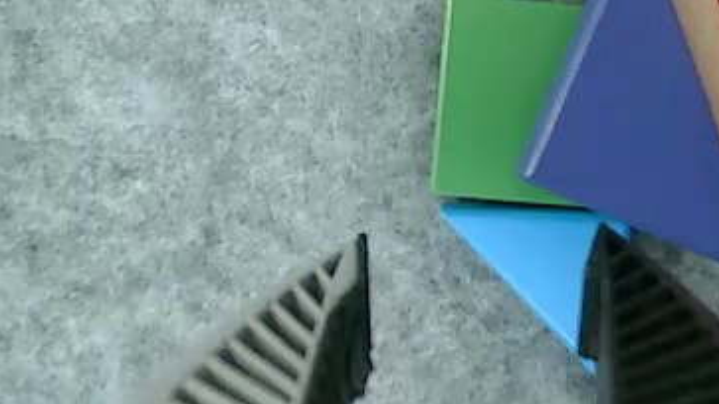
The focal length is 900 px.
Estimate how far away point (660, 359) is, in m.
0.099
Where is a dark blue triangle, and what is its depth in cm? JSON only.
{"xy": [626, 145], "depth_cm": 14.6}
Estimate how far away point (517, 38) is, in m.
0.154
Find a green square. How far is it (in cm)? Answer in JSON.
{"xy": [504, 50], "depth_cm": 15.3}
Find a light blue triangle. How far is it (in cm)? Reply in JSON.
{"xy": [535, 248], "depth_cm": 15.5}
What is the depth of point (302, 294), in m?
0.113
